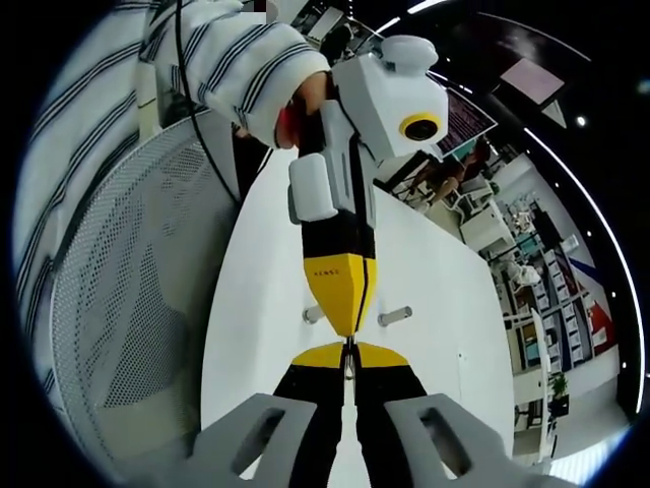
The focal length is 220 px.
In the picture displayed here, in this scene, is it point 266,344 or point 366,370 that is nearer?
point 366,370

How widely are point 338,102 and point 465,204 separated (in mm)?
3791

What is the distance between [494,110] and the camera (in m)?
1.142

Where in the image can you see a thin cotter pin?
(349,367)

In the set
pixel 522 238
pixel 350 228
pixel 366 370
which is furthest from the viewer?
pixel 522 238

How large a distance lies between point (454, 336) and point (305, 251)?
563 mm

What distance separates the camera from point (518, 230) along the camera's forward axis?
3146 millimetres

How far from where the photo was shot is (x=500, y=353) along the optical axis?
2.085ft

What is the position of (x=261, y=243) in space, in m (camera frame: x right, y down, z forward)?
(-0.122, -0.008, 0.322)

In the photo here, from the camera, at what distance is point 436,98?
9.4 centimetres

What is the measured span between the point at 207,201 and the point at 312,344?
9.73 inches

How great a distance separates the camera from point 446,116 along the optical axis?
0.105 m

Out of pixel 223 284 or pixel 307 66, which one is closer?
pixel 307 66

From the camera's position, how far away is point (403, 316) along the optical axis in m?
0.338

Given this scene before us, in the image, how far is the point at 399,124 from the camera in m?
0.113

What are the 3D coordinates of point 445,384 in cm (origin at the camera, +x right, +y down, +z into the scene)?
(24.9, 32.1, 38.7)

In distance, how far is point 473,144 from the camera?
1.427 metres

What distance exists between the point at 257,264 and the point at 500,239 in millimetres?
3963
